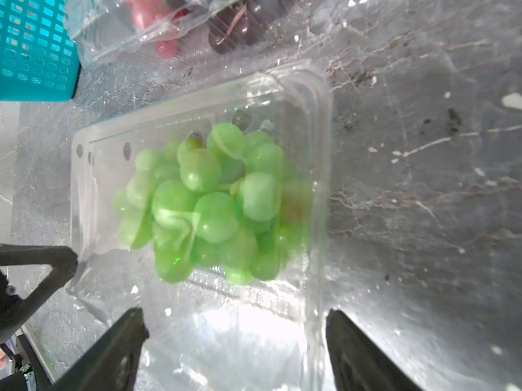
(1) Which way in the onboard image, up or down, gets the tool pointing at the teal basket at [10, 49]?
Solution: up
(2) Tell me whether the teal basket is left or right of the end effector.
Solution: left
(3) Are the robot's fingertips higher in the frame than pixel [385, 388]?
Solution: yes
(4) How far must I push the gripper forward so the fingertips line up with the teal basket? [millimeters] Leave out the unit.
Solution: 224
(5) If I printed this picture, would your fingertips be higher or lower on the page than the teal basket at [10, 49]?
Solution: lower
